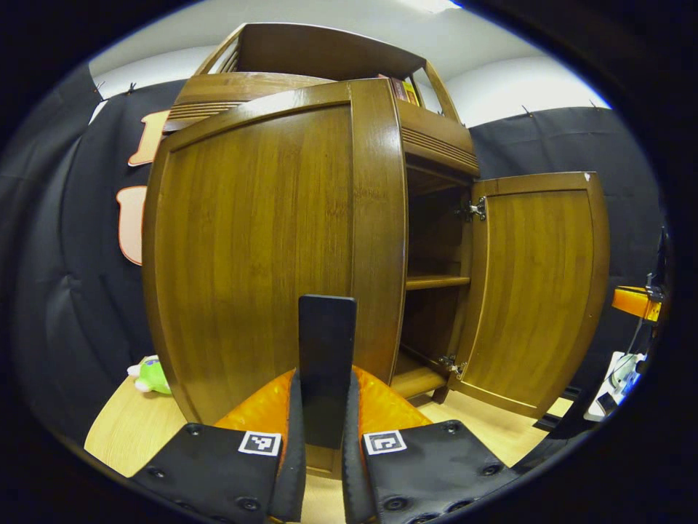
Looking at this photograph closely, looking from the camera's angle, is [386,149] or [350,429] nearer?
[350,429]

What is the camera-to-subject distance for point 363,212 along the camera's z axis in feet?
0.44

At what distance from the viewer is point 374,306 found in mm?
137

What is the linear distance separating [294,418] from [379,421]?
1.51 inches

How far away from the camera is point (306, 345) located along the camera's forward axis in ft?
0.35

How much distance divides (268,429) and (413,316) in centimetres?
50.6

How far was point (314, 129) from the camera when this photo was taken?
137 mm

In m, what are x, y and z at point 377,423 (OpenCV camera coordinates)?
(0.016, 0.079, 0.079)

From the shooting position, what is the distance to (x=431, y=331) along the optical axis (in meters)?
0.47

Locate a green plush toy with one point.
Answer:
(151,375)

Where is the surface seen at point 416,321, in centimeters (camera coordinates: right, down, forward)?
(16.4, 15.9, 52.6)

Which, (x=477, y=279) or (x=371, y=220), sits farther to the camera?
(x=477, y=279)

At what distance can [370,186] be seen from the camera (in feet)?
0.44

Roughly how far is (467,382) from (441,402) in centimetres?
11.7

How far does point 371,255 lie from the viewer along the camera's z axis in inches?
5.35

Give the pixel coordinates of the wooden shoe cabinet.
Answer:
[437,138]

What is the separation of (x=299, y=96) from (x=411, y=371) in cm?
54.7

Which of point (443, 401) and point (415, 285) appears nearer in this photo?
point (415, 285)

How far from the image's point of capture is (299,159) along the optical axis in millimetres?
142
